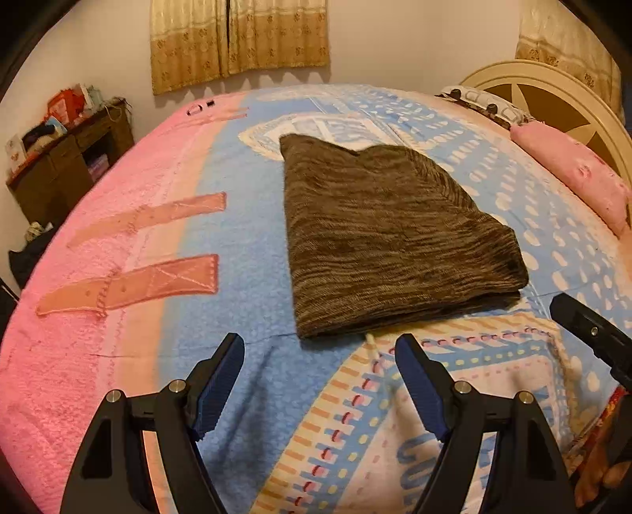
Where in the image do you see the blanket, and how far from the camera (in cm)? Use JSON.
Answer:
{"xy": [245, 285], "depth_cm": 19.0}

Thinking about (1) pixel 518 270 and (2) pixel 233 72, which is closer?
(1) pixel 518 270

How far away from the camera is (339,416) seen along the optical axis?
0.131 metres

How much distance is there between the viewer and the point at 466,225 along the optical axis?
195mm

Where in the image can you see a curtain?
[237, 40]

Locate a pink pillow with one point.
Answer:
(573, 174)

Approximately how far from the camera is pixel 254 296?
18.3 cm

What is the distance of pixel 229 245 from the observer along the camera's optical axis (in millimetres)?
219

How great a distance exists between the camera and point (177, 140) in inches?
17.48

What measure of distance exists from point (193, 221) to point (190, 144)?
11.54 inches

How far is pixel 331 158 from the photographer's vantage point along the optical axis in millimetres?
251

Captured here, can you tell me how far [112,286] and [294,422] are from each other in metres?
0.212

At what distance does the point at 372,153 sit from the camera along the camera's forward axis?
28.7 centimetres

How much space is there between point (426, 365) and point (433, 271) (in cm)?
10.6

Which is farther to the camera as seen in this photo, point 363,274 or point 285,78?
point 285,78

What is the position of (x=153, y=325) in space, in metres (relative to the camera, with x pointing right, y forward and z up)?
(-0.130, 0.158, -0.042)

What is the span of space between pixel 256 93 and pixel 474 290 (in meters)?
1.178

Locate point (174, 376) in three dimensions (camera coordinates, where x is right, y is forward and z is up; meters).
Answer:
(-0.098, 0.136, -0.072)

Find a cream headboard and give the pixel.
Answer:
[553, 95]

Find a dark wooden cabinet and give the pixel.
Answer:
[67, 166]

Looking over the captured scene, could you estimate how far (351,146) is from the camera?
0.372m

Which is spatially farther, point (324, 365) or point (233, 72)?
point (233, 72)
